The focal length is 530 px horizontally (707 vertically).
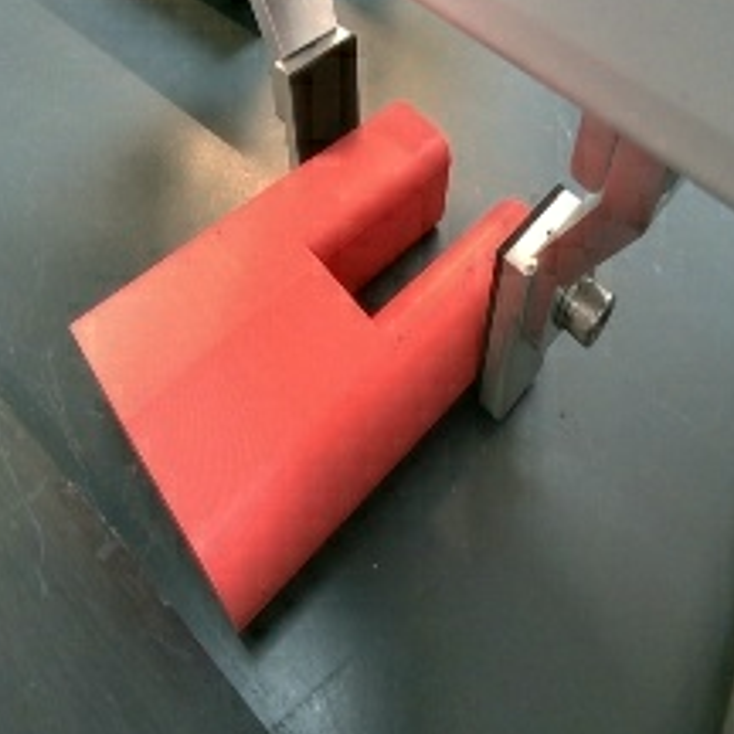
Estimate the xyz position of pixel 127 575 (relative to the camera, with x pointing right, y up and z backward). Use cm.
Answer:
(-4.6, -3.0, -10.3)

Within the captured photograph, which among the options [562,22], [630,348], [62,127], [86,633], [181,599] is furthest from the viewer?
[62,127]

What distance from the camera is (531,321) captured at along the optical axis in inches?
4.75

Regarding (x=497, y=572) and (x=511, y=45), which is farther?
(x=497, y=572)

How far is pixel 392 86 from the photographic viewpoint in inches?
7.92

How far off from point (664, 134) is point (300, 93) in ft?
0.359

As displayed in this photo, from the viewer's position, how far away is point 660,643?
10.9 cm

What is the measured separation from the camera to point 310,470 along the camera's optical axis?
113 mm

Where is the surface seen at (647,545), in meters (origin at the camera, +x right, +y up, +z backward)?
(0.065, -0.031, -0.119)

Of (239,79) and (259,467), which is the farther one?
(239,79)

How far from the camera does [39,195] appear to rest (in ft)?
0.560

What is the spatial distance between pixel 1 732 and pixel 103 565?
31 millimetres

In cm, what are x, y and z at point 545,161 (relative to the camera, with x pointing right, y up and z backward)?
(6.2, 5.3, -18.2)

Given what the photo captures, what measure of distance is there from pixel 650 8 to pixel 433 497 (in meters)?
0.086

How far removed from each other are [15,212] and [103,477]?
83 millimetres

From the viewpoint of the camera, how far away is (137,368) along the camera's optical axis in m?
0.119

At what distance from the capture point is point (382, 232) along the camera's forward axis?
0.518 feet

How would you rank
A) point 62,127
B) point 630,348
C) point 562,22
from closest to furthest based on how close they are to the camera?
point 562,22, point 630,348, point 62,127

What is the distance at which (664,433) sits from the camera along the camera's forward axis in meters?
0.133

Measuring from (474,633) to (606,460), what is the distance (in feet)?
0.159

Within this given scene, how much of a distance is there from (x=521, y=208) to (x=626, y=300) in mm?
38

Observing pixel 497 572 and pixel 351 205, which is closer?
pixel 497 572

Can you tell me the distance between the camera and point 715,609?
112 mm
